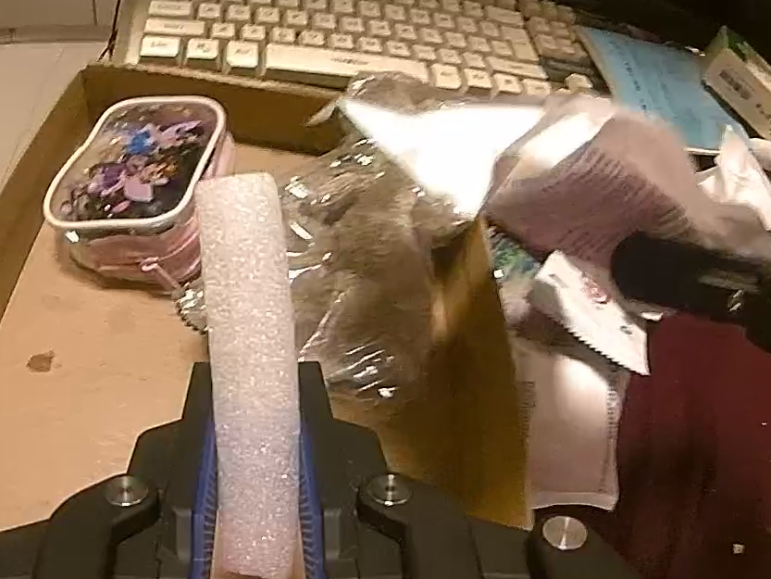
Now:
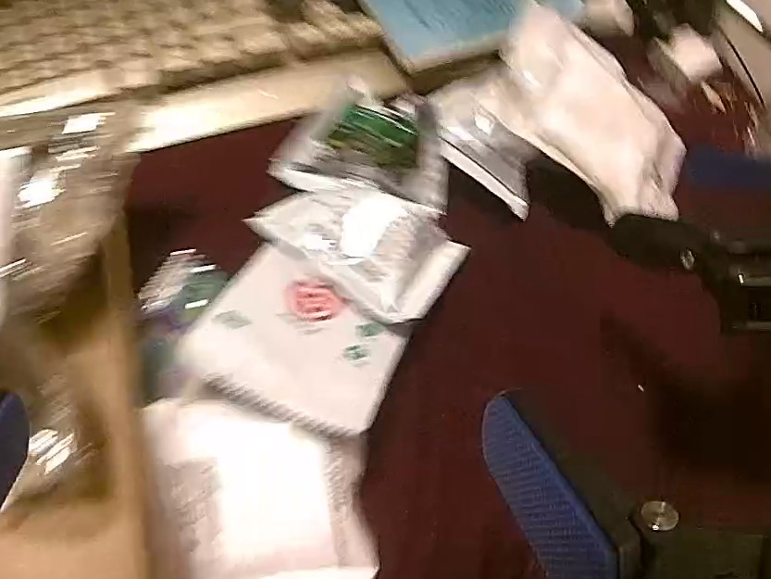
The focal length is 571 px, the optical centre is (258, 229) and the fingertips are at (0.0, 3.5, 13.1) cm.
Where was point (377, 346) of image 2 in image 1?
[635, 332]
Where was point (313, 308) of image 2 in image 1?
[594, 294]
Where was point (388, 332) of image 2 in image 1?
[638, 326]
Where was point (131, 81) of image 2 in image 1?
[447, 83]
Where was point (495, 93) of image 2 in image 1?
[711, 182]
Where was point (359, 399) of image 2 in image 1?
[634, 357]
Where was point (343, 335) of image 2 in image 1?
[616, 317]
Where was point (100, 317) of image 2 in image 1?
[460, 260]
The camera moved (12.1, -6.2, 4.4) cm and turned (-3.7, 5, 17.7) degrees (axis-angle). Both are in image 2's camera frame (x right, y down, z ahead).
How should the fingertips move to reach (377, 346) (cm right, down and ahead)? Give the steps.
Same point in image 1: (635, 332)
Lens distortion: too large to triangulate
Estimated depth ≈ 19.6 cm
Right of the camera = (x − centre x) × depth ÷ focal length = (377 − 258) × 19.6 ÷ 571 = 4.1 cm
Down from the camera = (y − centre y) × depth ÷ focal length = (346 − 229) × 19.6 ÷ 571 = 4.0 cm
From the fingertips = (right, down, depth) − fingertips = (4.1, 4.0, 19.6) − (0.0, 3.5, 13.1) = (4.1, 0.5, 6.5) cm
Is that point where the fingertips would close? no
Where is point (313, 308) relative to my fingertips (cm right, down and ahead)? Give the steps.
Same point in image 1: (594, 294)
Lens distortion: too large to triangulate
Estimated depth ≈ 20.8 cm
Right of the camera = (x − centre x) × depth ÷ focal length = (313 − 258) × 20.8 ÷ 571 = 2.0 cm
Down from the camera = (y − centre y) × depth ÷ focal length = (308 − 229) × 20.8 ÷ 571 = 2.9 cm
From the fingertips = (right, down, depth) − fingertips = (2.0, 2.9, 20.8) − (0.0, 3.5, 13.1) = (2.0, -0.6, 7.7) cm
Is that point where the fingertips would close? no
